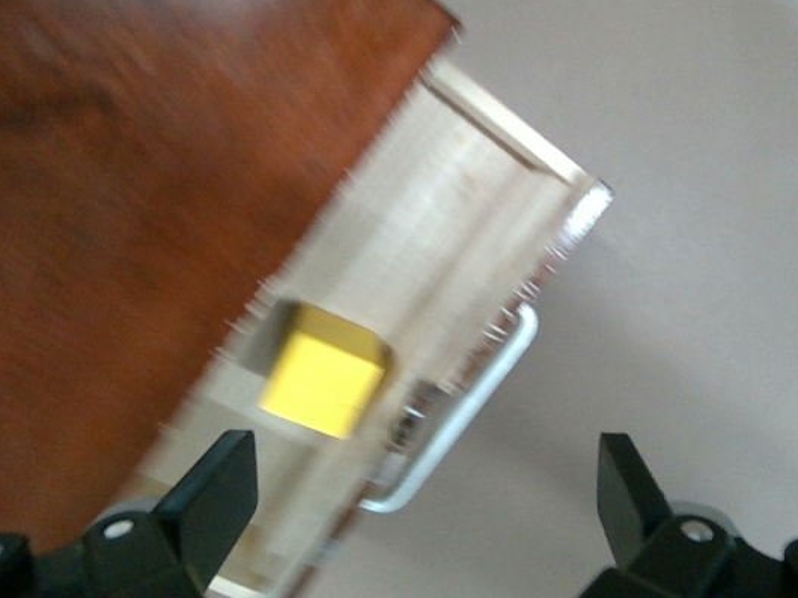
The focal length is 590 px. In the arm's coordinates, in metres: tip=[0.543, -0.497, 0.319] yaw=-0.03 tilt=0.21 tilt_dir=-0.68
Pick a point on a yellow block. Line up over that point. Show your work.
Yellow block: at (330, 368)
Spot straight below the gripper: (383, 235)
Offset right in the image ≈ -0.038 m
Offset up in the image ≈ -0.041 m
Image right, in the arm's axes = (cos(yaw), sin(yaw)) = (cos(-0.03), sin(-0.03)) = (1.000, -0.030)
Image up, in the arm's axes = (-sin(yaw), cos(yaw)) = (0.030, 1.000)
Move = offset right * image right + offset up * image up = -0.038 * (1.000, -0.030) + (-0.041) * (0.030, 1.000) = (-0.039, -0.040) m
New position = tip + move = (0.543, -0.497) + (-0.039, -0.040) = (0.504, -0.537) m
Distance to move = sqrt((-0.039)^2 + (-0.040)^2) = 0.056 m
Lined up before the move (within 0.02 m)? 0.056 >= 0.02, so no
